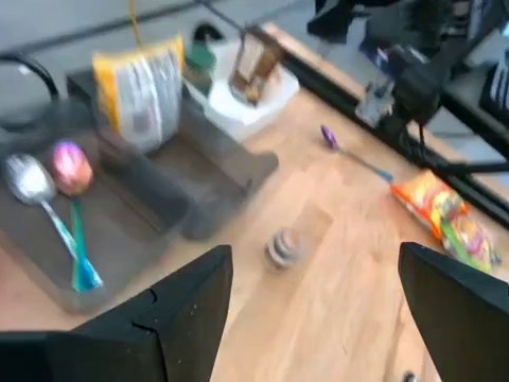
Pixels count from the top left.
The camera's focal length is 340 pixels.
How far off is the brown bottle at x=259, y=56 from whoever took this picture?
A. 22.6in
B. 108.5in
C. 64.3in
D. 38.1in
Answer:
A.
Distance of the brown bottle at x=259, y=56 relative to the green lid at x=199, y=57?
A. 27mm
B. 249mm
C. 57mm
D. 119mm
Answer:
D.
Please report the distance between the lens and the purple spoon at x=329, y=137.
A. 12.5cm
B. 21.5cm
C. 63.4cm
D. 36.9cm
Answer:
C.
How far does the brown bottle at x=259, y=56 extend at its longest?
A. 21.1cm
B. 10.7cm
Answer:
B.
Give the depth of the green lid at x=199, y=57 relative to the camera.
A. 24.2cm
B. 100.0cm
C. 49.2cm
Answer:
C.
